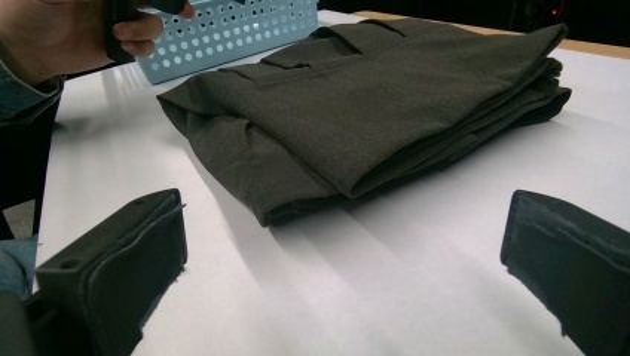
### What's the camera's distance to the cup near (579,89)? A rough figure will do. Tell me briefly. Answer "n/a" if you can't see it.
n/a

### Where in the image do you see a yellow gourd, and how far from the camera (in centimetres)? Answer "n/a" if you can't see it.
n/a

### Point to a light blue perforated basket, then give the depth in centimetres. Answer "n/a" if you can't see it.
(238,28), 44 cm

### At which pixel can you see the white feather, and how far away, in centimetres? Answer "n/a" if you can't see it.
n/a

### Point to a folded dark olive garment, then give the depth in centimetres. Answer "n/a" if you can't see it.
(372,104), 21 cm

